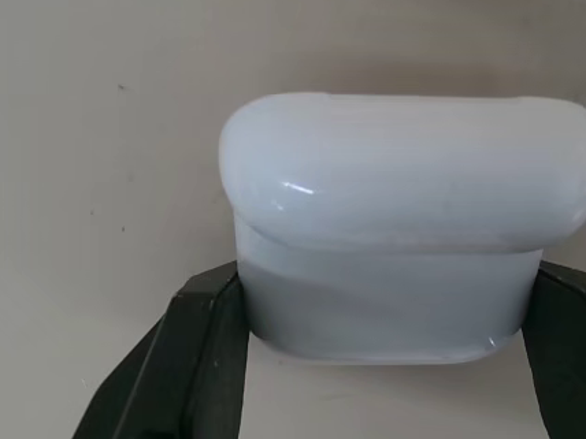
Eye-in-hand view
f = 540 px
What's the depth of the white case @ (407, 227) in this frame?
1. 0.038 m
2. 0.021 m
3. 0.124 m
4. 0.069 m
4. 0.069 m
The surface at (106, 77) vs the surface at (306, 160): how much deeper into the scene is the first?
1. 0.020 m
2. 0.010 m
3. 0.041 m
1. 0.020 m
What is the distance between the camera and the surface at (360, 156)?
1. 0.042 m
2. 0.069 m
2. 0.069 m
